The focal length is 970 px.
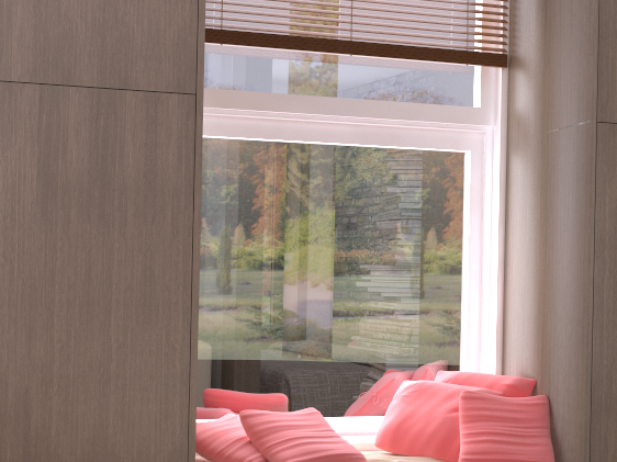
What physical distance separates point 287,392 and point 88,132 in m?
1.45

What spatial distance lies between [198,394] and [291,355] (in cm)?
41

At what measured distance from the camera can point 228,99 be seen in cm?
380

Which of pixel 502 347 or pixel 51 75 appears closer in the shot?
pixel 51 75

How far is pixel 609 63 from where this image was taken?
357 centimetres

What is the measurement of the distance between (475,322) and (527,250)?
42cm

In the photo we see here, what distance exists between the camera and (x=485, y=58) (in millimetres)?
4060

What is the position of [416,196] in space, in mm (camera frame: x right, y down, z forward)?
(451, -141, 4114)

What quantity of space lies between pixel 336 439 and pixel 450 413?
0.49 meters

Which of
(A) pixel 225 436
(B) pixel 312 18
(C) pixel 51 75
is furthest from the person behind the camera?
(B) pixel 312 18

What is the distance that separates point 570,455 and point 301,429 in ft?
3.24

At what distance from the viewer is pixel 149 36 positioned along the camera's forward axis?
3070 millimetres

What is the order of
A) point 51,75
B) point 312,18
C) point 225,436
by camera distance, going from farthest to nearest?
point 312,18 > point 225,436 > point 51,75

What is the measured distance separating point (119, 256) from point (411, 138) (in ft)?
5.09

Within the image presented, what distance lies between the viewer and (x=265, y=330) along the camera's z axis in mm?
3895

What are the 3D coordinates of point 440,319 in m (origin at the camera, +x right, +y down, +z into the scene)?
(0.56, 0.38, 4.13)

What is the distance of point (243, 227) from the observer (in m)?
3.88

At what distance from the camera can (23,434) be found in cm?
291

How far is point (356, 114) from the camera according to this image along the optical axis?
396cm

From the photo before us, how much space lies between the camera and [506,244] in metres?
4.08

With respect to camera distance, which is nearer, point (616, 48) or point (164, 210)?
point (164, 210)

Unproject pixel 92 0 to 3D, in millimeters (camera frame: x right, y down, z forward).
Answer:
(-670, -715, 3019)

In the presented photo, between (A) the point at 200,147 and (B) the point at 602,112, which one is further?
(B) the point at 602,112
